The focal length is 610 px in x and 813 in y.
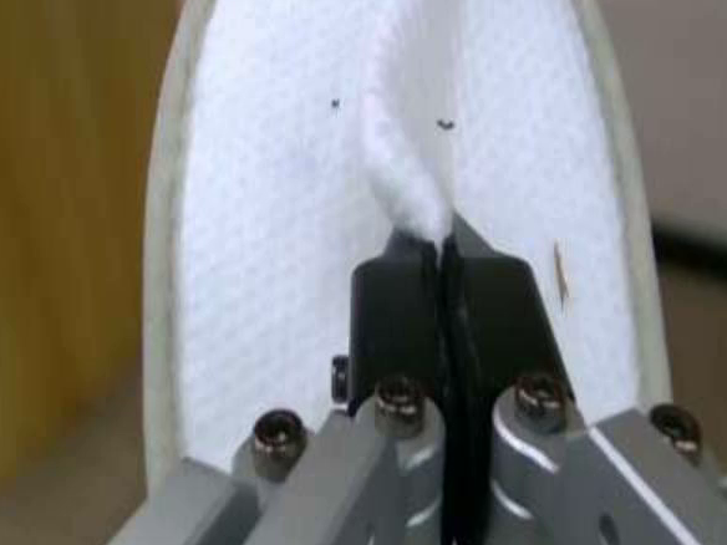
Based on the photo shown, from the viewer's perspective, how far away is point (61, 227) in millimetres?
628

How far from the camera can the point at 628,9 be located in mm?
708

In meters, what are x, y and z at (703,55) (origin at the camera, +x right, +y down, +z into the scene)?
(0.398, -0.191, 0.692)

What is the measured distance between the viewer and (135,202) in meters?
0.727

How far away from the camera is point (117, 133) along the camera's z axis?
2.234ft

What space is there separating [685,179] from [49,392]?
77.3cm

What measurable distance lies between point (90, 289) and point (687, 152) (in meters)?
0.723

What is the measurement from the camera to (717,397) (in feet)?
2.127

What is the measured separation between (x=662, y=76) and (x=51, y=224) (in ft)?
2.305

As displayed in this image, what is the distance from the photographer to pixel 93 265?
68.0 cm

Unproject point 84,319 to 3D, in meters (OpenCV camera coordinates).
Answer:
(-0.310, 0.039, 0.678)

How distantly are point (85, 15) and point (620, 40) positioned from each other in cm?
60.7

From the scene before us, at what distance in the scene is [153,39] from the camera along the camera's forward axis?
0.706 meters

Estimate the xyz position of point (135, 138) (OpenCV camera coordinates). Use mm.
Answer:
(-266, -117, 708)

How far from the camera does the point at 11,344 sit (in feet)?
1.956

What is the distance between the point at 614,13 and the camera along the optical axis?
2.357 feet

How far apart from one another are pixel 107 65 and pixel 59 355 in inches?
9.39
